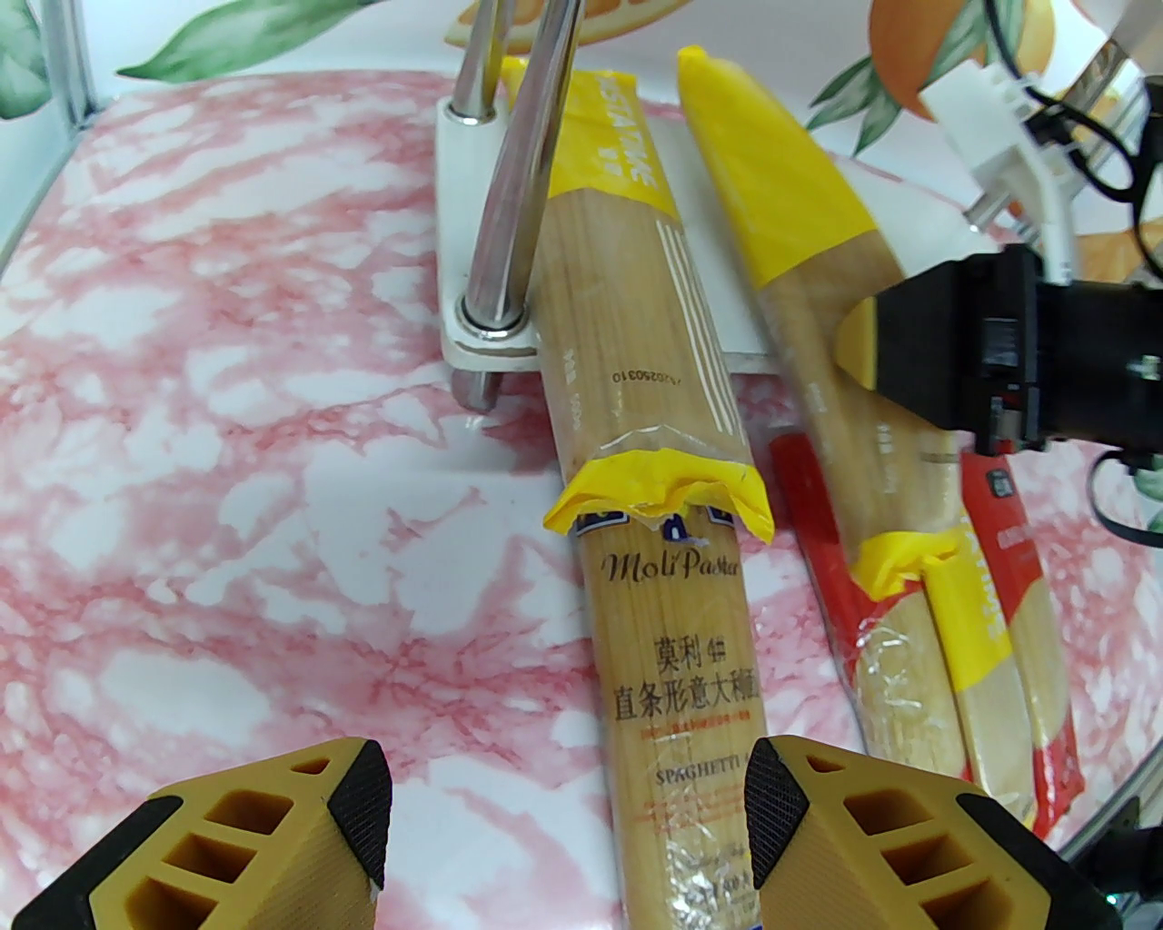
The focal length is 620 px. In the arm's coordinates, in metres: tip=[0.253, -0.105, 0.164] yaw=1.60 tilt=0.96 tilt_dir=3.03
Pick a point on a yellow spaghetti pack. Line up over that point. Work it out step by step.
Yellow spaghetti pack: pixel (648, 428)
Going straight down, the gripper lands at: (455, 753)
Offset right in the picture ~ 0.050 m
Offset up in the picture ~ 0.100 m
Picture right, in the arm's axes = (cos(yaw), sin(yaw)) = (cos(1.60), sin(1.60)) = (-0.029, 1.000)
Picture up, in the arm's axes = (-sin(yaw), cos(yaw)) = (-1.000, -0.029)
Move = offset right * picture right + offset up * picture up = 0.050 * (-0.029, 1.000) + 0.100 * (-1.000, -0.029) = (-0.101, 0.047) m
New position = tip + move = (0.253, -0.105) + (-0.101, 0.047) = (0.152, -0.058) m
Distance to move = sqrt((-0.101)**2 + 0.047**2) = 0.111 m
Already lined up (within 0.02 m)? 0.111 >= 0.02, so no
